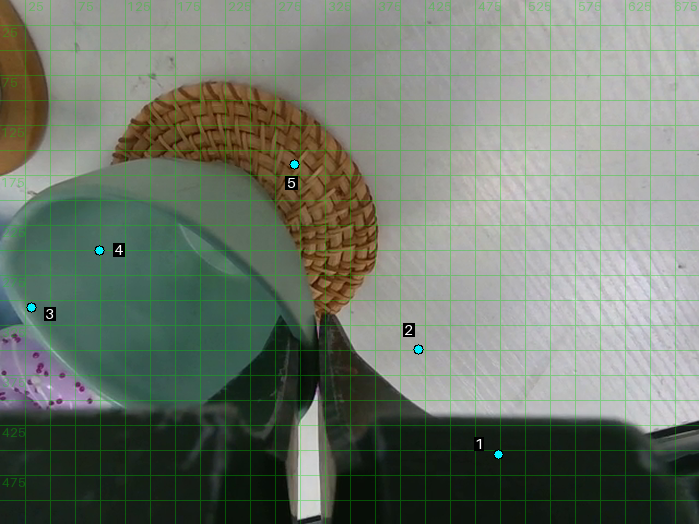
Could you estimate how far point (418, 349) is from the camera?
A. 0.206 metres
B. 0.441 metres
A.

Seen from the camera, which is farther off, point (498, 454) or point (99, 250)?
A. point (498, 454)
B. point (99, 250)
B.

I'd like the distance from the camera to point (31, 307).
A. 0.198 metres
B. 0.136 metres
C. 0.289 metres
B.

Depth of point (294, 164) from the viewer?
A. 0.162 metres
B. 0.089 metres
A.

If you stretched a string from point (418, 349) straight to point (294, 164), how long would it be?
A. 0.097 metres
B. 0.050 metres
A.

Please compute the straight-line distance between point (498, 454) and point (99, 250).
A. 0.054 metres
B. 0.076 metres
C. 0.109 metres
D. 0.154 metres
D.

